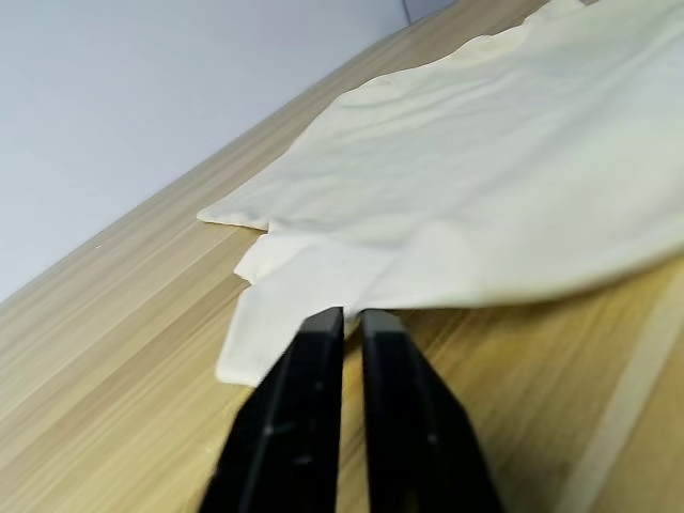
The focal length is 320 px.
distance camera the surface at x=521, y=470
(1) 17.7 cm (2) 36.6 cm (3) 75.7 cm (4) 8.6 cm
4
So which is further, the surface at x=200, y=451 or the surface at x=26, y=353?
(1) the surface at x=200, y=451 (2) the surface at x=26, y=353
2
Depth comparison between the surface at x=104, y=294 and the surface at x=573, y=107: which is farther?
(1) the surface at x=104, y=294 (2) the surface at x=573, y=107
1
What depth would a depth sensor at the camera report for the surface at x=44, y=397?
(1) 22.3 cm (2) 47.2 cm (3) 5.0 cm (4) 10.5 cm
1
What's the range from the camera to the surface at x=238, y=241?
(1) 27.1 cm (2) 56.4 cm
1
